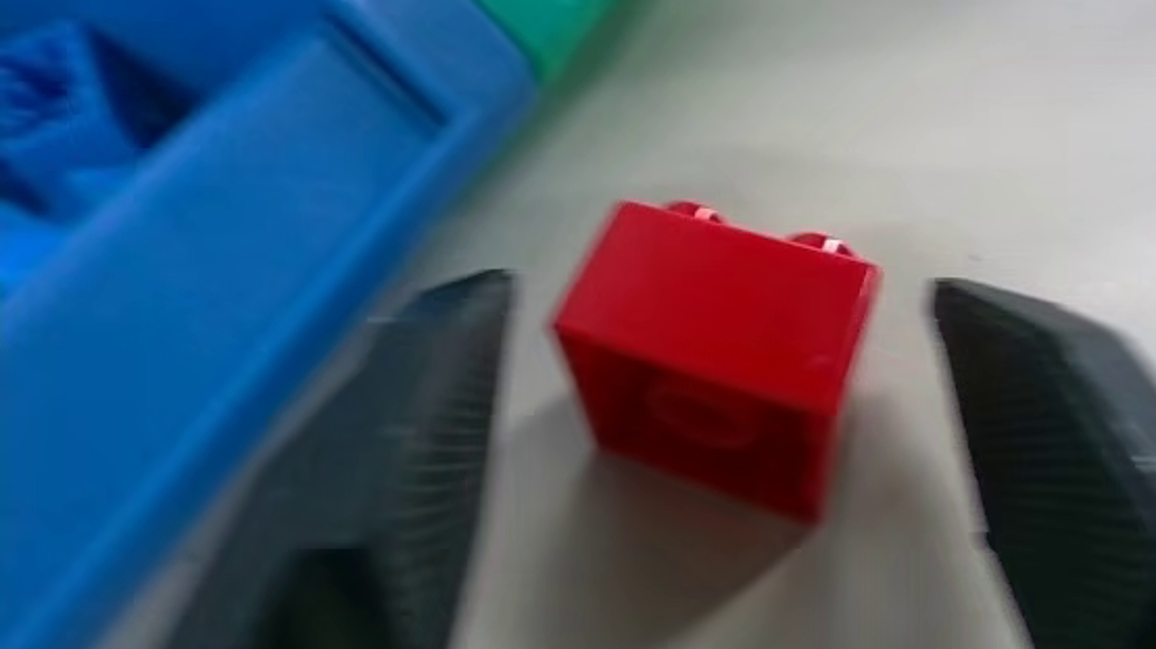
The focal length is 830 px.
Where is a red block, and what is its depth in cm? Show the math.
Pixel: (714, 359)
Endpoints: (556, 316), (846, 388)
Apparent size = sqrt((846 - 556)**2 + (388 - 316)**2) = 299 px
True size ~ 3.4 cm
Depth = focal length * true size / apparent size = 830 * 3.4 / 299 = 9.4 cm
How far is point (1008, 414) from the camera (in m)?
0.088
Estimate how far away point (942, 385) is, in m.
0.112
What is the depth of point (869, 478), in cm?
10.8
